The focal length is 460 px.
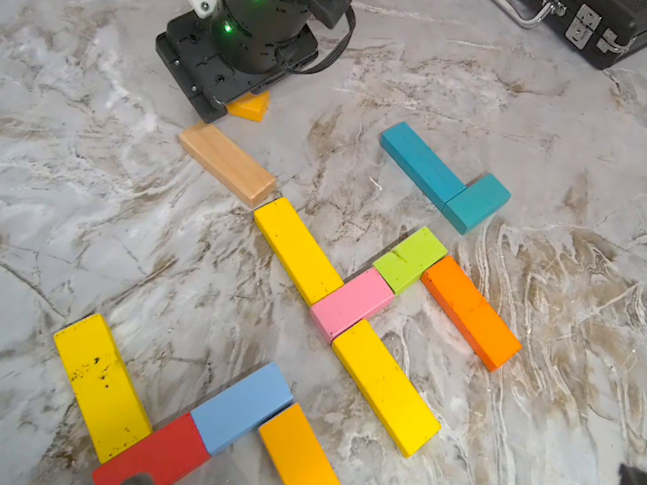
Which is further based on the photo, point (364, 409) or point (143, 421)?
point (364, 409)

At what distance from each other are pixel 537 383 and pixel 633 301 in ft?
0.412

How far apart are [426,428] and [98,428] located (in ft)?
0.677

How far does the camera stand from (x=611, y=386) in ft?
1.113

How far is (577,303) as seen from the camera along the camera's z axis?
0.372 m

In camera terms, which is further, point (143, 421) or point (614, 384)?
point (614, 384)

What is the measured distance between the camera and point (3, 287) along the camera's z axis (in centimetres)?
36.1

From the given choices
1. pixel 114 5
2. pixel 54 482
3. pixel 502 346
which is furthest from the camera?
pixel 114 5

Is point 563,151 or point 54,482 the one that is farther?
point 563,151

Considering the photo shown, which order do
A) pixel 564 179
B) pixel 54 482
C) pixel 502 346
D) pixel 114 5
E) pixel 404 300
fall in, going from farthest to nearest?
1. pixel 114 5
2. pixel 564 179
3. pixel 404 300
4. pixel 502 346
5. pixel 54 482

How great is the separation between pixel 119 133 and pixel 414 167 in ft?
0.858

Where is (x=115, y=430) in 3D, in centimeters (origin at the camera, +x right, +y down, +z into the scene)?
(-12.4, 10.8, 30.4)

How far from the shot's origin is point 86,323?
335 mm

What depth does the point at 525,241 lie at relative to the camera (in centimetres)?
39.8

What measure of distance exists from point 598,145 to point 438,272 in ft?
0.837

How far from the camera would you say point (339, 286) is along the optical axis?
0.355 metres

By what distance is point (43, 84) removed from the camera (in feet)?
1.481

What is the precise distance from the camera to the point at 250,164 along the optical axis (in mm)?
404

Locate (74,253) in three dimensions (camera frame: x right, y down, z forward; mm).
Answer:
(-183, 7, 375)

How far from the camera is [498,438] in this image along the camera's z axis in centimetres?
32.0

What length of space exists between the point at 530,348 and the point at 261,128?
30.1cm

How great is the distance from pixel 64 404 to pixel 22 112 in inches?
9.79

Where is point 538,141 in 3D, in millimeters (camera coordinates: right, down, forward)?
(229, -99, 456)
